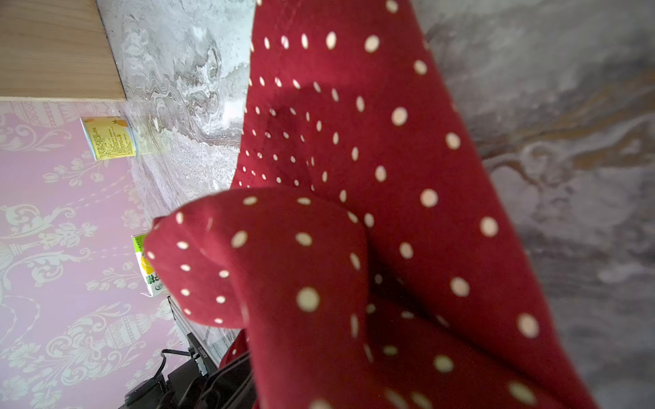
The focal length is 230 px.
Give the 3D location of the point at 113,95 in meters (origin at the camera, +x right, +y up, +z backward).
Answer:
(-0.372, 0.170, -0.397)

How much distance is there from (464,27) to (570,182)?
0.163 feet

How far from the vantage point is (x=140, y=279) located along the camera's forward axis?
654 mm

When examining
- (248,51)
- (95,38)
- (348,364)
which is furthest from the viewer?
(95,38)

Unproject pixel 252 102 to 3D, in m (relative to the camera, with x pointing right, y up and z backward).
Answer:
(-0.044, 0.055, -0.136)

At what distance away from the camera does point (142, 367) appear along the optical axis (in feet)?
2.19

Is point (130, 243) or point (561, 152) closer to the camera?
point (561, 152)

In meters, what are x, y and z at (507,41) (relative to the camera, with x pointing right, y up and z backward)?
(0.049, 0.040, -0.062)

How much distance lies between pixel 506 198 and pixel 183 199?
1.147 feet

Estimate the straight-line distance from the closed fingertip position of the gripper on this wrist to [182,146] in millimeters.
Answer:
259

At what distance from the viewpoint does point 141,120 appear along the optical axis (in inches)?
14.58

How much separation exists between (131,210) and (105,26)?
0.42 meters

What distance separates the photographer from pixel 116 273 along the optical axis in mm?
617

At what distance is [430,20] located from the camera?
2.85 inches

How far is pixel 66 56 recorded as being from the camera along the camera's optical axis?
366 millimetres

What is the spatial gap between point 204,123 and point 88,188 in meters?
0.61

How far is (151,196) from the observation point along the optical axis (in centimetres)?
46.9

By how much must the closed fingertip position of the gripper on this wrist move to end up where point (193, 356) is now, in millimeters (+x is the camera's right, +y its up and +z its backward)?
(-298, -271, -415)

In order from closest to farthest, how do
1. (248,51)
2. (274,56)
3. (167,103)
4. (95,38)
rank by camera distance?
1. (274,56)
2. (248,51)
3. (167,103)
4. (95,38)

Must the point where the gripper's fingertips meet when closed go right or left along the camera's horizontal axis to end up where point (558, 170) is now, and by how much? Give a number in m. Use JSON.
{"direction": "right", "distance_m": 0.061}

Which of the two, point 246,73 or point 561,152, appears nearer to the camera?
point 561,152

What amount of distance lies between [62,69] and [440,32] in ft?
1.83

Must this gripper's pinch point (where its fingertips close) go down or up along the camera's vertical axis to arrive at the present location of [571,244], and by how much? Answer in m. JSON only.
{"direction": "up", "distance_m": 0.039}

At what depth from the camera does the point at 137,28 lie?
0.890 feet

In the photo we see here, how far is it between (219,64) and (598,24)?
187mm

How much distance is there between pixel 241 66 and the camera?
0.15 metres
